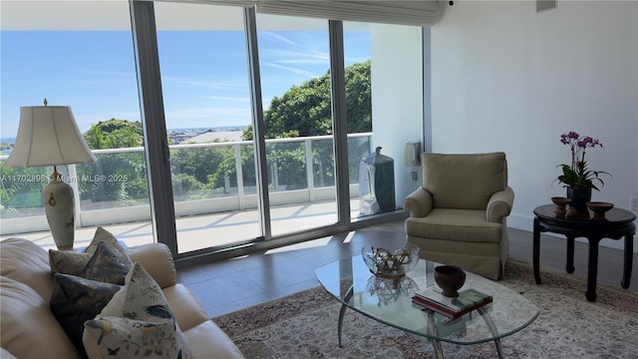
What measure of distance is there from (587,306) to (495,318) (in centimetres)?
118

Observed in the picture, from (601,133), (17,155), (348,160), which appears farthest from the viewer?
(348,160)

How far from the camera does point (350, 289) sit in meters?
2.04

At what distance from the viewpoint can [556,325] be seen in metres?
2.28

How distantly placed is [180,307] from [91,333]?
747 mm

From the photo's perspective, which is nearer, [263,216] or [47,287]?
[47,287]

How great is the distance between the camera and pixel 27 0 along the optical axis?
116 inches

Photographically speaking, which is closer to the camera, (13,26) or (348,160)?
(13,26)

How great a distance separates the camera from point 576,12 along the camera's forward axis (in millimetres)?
3549

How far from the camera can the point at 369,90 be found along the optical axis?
15.1ft

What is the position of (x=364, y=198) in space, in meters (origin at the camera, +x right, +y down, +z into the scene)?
(0.51, 0.22, 4.71)

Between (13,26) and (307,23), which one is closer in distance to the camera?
(13,26)

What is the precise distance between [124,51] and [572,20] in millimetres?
3738

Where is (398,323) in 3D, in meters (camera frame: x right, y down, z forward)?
(0.32, 0.58, 1.69)

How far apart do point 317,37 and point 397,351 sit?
3092 mm

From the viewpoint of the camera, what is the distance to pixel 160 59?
339 cm

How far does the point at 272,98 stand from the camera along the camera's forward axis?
3934 millimetres

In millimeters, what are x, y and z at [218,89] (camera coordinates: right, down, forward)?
(-883, -795, 3670)

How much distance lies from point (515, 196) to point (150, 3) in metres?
3.81

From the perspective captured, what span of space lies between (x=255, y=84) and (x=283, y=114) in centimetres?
42

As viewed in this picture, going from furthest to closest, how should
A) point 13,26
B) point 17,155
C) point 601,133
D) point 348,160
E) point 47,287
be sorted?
point 348,160 > point 601,133 > point 13,26 > point 17,155 > point 47,287

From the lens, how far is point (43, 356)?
3.43 feet

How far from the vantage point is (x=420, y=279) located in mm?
2102
